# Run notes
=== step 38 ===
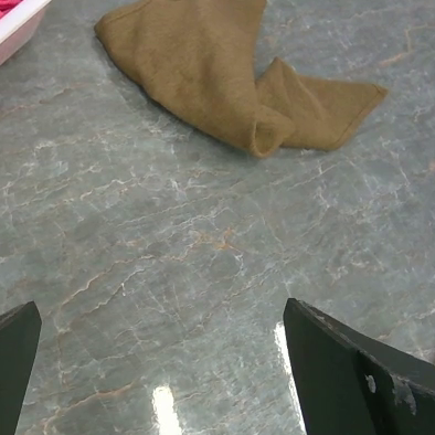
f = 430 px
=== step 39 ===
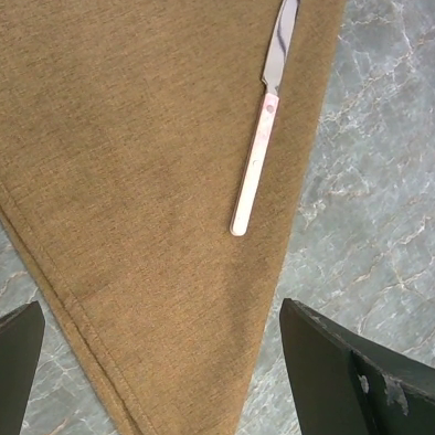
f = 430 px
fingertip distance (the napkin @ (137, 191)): 17.8 centimetres
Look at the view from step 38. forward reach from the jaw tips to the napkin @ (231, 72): 34.0 centimetres
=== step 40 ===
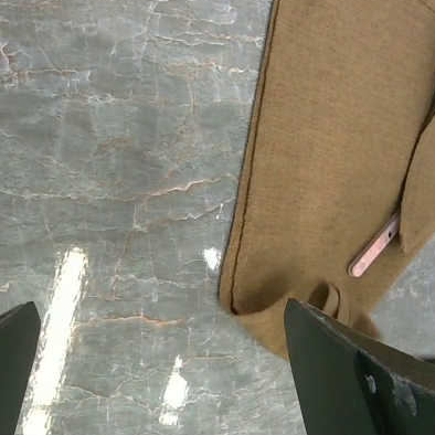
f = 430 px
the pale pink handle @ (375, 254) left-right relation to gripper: right
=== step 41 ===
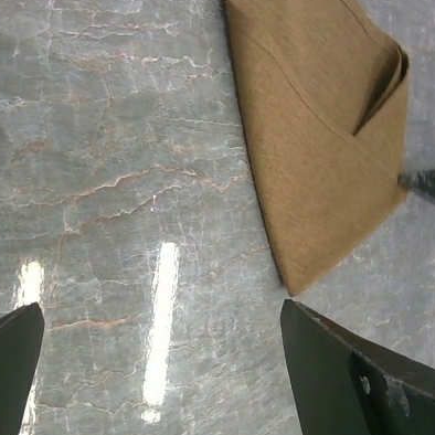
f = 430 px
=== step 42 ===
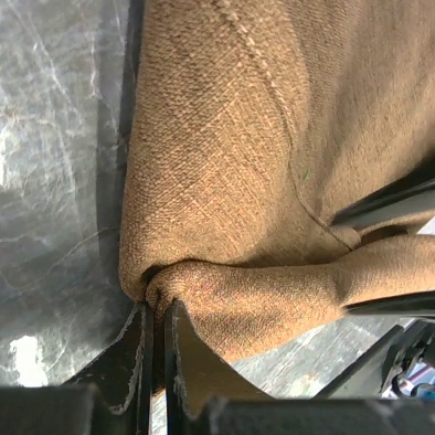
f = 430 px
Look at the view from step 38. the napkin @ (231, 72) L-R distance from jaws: right by 6.9 centimetres
